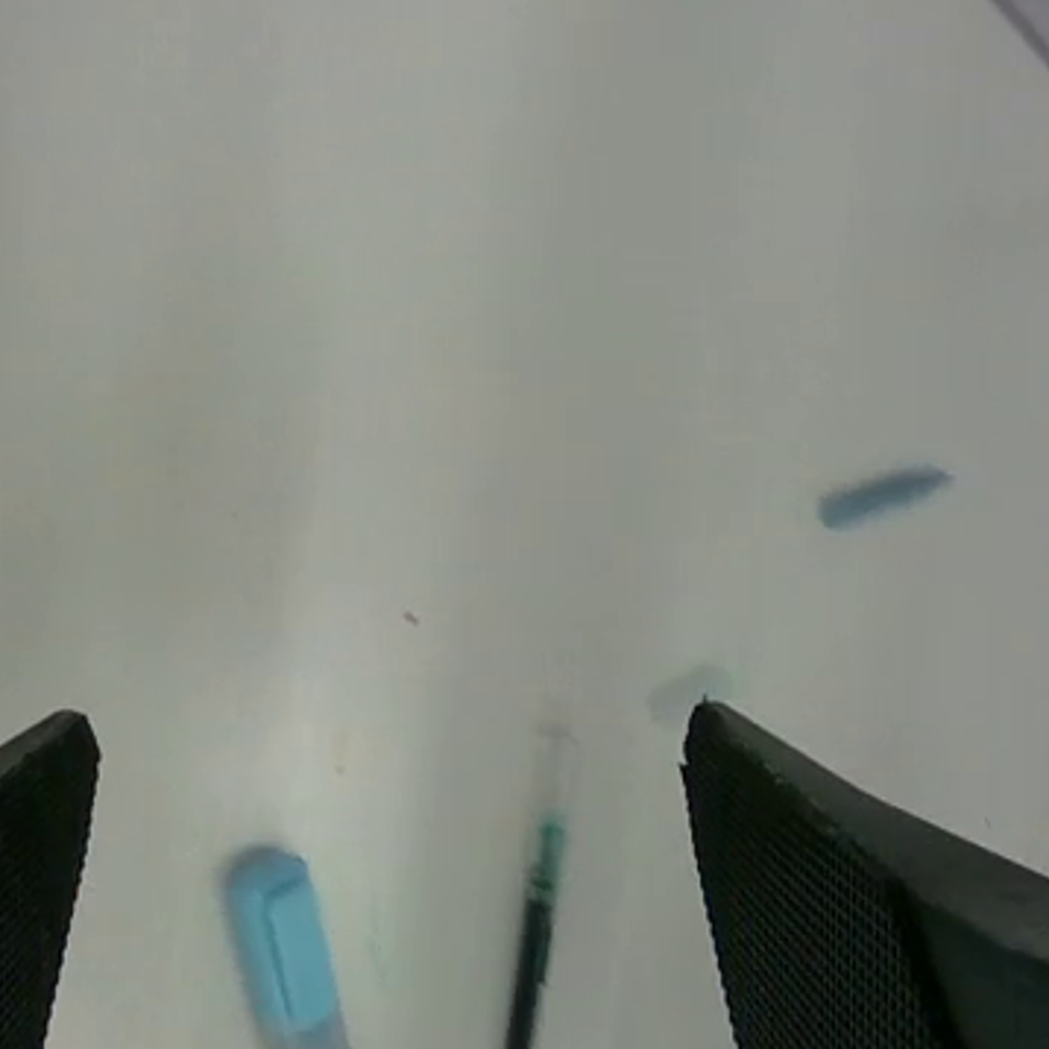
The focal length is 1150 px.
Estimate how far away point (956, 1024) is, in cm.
7.5
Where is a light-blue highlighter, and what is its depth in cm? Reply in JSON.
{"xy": [271, 892], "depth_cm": 30.5}
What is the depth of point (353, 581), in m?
0.337
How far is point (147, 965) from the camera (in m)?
0.299
